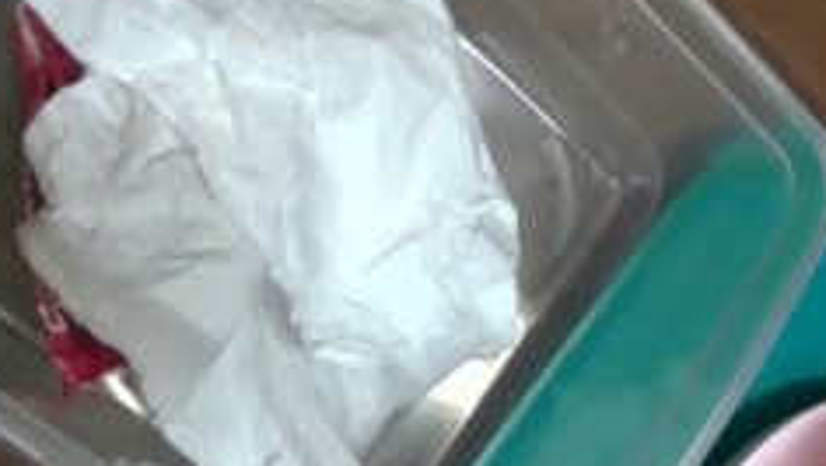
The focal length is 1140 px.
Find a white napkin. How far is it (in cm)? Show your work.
Pixel: (274, 233)
Opposite edges: (64, 301), (444, 2)
Span in pixels = sqrt((444 - 64)^2 + (301 - 2)^2) = 484 px
Real span: about 13.5 cm
Distance from the camera = focal length * real span / span in pixels = 1140 * 13.5 / 484 = 31.8 cm
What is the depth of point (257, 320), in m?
0.31
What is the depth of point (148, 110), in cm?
28.9
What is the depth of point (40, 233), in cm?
28.3
